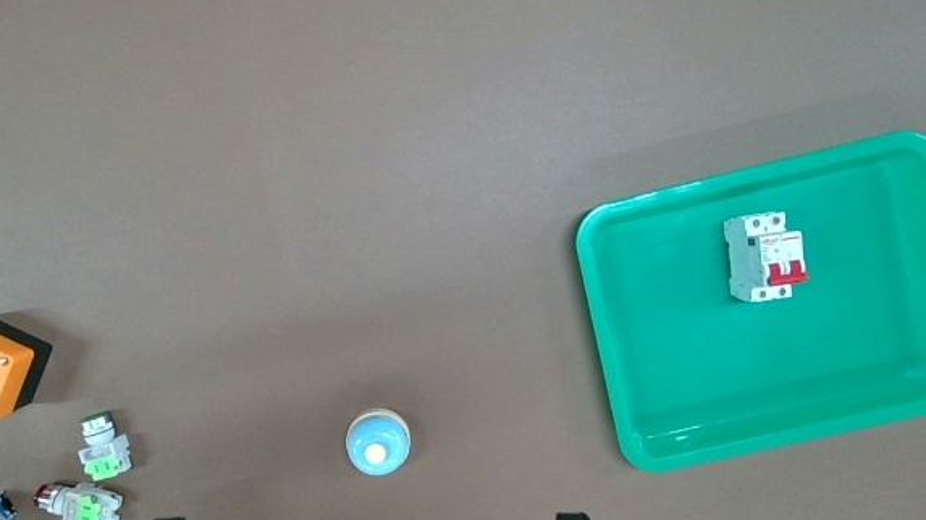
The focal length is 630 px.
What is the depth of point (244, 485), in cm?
64.6
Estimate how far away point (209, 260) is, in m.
0.619
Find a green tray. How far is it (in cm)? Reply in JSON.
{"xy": [716, 377], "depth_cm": 61.0}
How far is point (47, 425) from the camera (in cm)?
64.7
